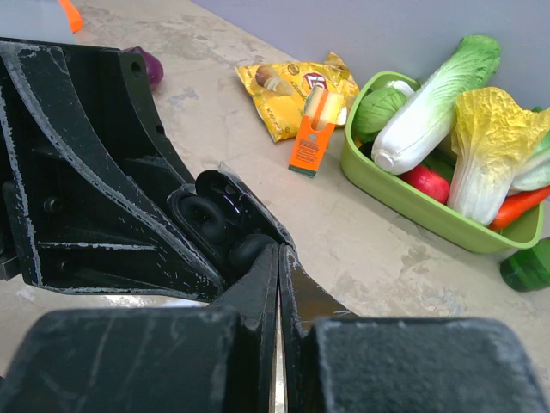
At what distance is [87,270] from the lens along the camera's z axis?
0.155 meters

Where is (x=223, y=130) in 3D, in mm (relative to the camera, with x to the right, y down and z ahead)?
(-98, -135, 562)

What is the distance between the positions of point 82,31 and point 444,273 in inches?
29.37

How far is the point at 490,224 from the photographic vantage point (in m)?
0.540

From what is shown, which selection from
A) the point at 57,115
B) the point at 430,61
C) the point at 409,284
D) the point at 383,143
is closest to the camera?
the point at 57,115

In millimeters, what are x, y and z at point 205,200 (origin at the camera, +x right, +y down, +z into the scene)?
(-35, -5, 154)

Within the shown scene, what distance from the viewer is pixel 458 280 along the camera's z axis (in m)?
0.532

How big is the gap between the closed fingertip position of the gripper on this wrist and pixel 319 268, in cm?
33.8

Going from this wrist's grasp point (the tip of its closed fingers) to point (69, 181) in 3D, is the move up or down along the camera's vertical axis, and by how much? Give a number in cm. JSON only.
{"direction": "up", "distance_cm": 3.1}

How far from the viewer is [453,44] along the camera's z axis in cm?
58.8

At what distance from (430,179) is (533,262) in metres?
0.200

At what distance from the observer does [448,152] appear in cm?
56.4

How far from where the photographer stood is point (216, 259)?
0.149 m

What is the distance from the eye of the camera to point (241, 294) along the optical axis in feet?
0.291

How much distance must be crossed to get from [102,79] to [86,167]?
5.8 cm

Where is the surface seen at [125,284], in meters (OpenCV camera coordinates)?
(-0.071, 0.033, 0.153)

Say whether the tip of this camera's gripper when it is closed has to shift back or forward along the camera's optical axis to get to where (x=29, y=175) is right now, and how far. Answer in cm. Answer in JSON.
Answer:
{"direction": "back", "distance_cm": 2.2}

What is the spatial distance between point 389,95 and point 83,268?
1.727ft

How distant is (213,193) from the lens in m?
0.161

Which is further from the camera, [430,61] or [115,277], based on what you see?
[430,61]

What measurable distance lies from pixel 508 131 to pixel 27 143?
52.3 centimetres

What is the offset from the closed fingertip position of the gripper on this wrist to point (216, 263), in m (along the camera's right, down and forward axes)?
(-0.027, 0.005, 0.000)

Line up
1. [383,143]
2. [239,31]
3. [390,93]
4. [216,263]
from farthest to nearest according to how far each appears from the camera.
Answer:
[239,31] > [390,93] > [383,143] > [216,263]

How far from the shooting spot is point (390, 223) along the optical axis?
556mm

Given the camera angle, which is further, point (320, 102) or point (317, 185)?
point (317, 185)

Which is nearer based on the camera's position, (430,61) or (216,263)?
(216,263)

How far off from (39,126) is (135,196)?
0.040 m
